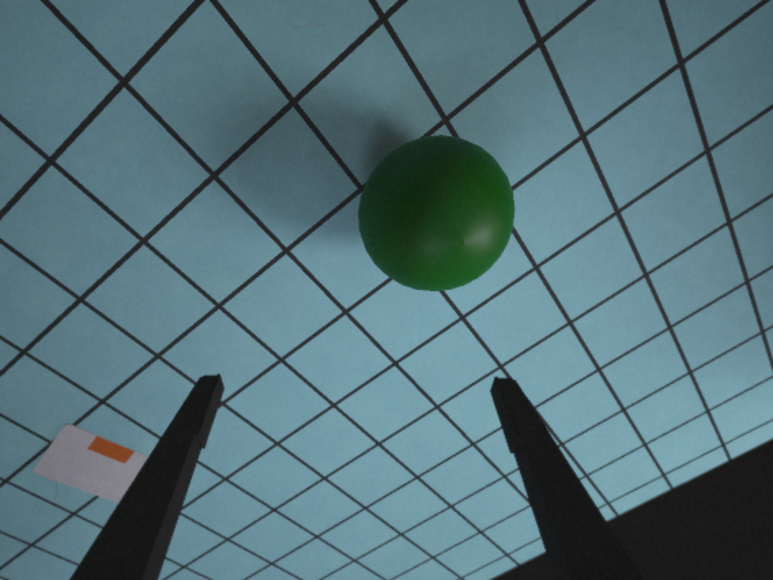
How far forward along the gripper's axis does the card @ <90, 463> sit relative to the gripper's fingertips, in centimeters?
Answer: Roughly 5.4 cm ahead of the tips.
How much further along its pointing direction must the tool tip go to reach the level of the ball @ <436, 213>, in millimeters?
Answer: Approx. 47 mm.
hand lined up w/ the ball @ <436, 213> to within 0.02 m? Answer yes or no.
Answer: No
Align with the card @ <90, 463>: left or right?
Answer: The card @ <90, 463>? left.
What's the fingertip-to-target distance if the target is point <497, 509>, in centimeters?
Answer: Close to 28.8 cm.
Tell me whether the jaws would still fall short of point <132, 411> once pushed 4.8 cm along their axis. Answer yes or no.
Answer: Yes
